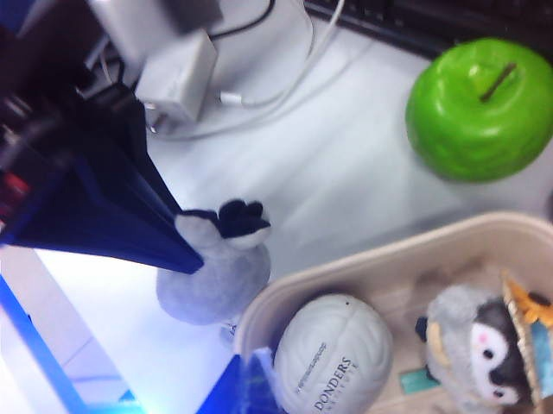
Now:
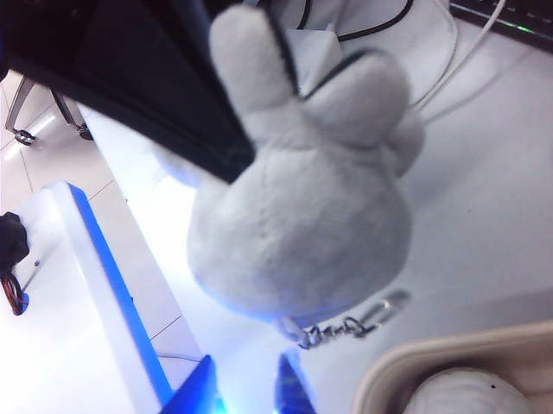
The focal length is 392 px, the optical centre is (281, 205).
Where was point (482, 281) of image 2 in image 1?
[344, 230]
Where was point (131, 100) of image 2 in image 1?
moved
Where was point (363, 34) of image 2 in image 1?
[233, 31]
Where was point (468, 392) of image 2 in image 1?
[329, 309]
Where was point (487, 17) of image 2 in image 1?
[332, 16]
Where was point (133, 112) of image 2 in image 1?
moved
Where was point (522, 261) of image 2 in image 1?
[373, 210]
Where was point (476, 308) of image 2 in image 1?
[341, 252]
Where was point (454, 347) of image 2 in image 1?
[317, 276]
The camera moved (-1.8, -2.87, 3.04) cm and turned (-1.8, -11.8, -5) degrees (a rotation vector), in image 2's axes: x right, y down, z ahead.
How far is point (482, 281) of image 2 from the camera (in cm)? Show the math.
Same point in image 1: (344, 230)
Lens distortion: small
Without the rotation = (344, 230) rotated by (1.8, 11.8, 5) degrees = (429, 228)
Shift in x = 429 - 482 = -53 px
Pixels from centre = 429 - 281 = 148 px
Depth = (focal length * move right - pixels from centre * move ahead) / shift = (392 * (-1.8) - 148 * 3.04) / (-53) = (-705.6 - 449.92) / (-53) = -1155.52 / (-53) = 21.8 cm
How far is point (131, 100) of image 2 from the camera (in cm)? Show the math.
Same point in image 1: it moved, so can't triangulate
Depth ~ 10.2 cm
